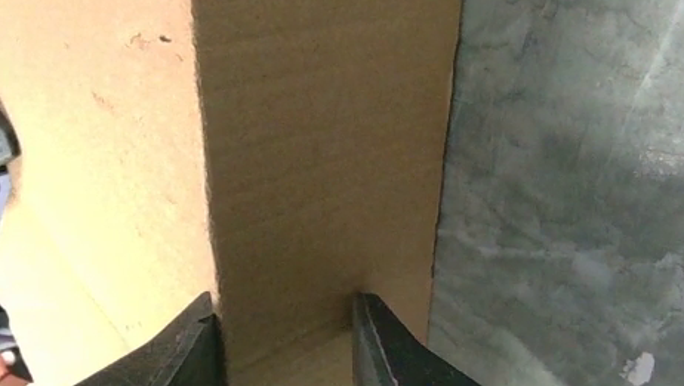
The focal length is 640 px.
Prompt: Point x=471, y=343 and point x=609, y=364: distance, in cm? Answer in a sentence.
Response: distance from point x=471, y=343 to point x=609, y=364 is roughly 4.1 centimeters

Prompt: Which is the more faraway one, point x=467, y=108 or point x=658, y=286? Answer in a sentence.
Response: Of point x=467, y=108 and point x=658, y=286, the one with the larger depth is point x=467, y=108.

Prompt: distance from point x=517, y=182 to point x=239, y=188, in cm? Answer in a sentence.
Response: The actual distance between point x=517, y=182 and point x=239, y=188 is close to 5.7 centimeters.

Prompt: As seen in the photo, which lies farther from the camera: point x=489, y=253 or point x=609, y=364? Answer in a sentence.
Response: Comparing how far point x=489, y=253 and point x=609, y=364 are from the camera, the farther is point x=489, y=253.

